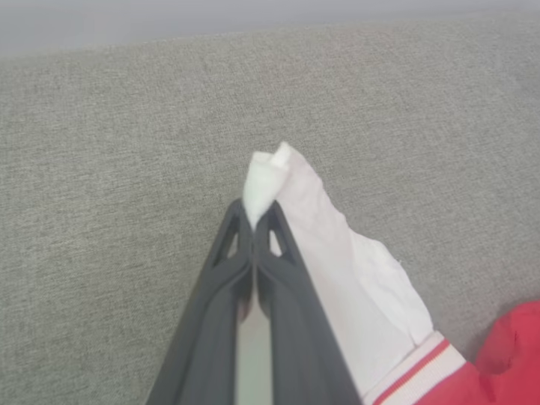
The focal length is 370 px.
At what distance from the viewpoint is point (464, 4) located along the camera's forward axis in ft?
1.646

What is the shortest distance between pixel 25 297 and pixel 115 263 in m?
0.042

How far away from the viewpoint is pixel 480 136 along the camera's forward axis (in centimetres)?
26.3

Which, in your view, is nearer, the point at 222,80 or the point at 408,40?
the point at 222,80

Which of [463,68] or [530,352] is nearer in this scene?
[530,352]

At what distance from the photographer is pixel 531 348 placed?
0.673 ft

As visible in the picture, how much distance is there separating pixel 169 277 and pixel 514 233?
0.705ft

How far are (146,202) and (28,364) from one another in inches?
3.57

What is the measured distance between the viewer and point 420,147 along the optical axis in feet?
0.816

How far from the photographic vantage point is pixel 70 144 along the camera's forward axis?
8.19 inches

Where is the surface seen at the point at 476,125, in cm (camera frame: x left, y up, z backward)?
(-15.3, 5.7, -26.7)

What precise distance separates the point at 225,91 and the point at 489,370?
22.7 centimetres

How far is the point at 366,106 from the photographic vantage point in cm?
25.6

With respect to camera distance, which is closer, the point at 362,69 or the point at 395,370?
the point at 395,370

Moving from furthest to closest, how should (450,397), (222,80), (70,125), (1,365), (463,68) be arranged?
1. (463,68)
2. (222,80)
3. (70,125)
4. (450,397)
5. (1,365)

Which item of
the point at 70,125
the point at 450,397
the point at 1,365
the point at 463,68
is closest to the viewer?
the point at 1,365

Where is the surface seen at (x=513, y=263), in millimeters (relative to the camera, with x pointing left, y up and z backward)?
(-152, -38, -228)

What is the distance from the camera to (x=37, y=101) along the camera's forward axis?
0.711 feet

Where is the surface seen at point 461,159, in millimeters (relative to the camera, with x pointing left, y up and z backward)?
(-132, 30, -251)

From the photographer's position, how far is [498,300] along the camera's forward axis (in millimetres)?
217

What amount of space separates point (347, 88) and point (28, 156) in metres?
0.206

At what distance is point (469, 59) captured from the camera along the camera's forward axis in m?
0.299

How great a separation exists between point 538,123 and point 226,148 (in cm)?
24.7
